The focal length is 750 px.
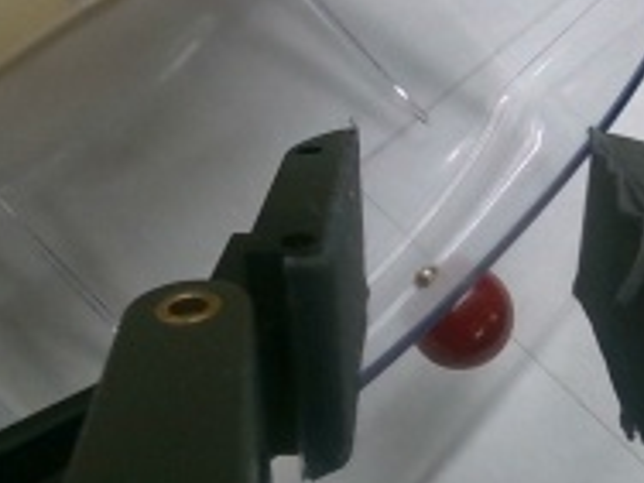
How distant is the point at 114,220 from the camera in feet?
0.522

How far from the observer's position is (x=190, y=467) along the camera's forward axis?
0.202 feet

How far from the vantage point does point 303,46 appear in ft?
0.582

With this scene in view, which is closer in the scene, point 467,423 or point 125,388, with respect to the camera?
point 125,388

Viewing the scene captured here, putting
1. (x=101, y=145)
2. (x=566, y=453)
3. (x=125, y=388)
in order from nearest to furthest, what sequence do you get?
(x=125, y=388) < (x=566, y=453) < (x=101, y=145)

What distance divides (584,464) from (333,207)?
84 mm

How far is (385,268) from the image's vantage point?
0.153 metres

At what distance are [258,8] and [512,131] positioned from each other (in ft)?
0.218

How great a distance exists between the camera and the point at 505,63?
17.8 cm

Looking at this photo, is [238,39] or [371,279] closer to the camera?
[371,279]

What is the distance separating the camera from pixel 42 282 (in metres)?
0.153

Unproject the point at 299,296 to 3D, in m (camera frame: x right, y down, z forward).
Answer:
(-0.002, 0.006, 0.084)

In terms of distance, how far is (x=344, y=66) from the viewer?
17.6 cm

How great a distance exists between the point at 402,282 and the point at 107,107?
0.075 m

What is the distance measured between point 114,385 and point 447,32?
0.136m

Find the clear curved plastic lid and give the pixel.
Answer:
[522,63]

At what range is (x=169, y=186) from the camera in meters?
0.162

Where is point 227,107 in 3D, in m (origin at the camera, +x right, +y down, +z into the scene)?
(-0.020, -0.029, 0.170)
